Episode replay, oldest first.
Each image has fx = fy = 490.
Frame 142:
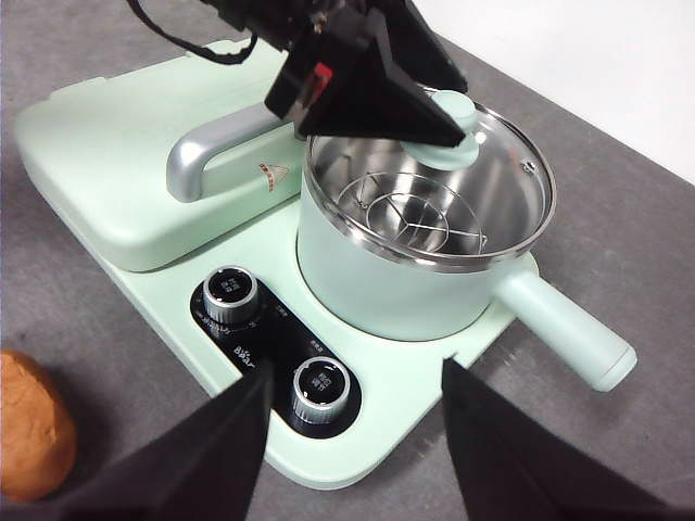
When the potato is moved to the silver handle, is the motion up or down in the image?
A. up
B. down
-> A. up
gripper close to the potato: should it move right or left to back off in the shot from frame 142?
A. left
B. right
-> B. right
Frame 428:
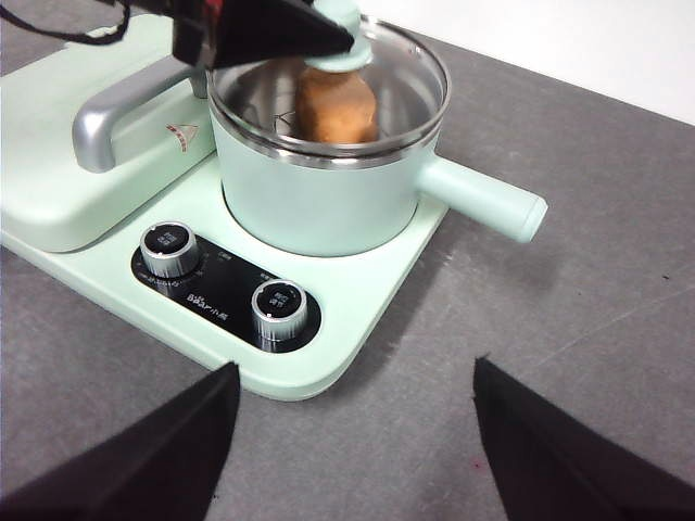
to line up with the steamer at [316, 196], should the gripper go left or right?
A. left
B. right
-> A. left
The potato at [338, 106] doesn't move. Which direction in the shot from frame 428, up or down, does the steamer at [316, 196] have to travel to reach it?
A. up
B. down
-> A. up
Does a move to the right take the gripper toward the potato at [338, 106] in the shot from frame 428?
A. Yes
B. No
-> B. No
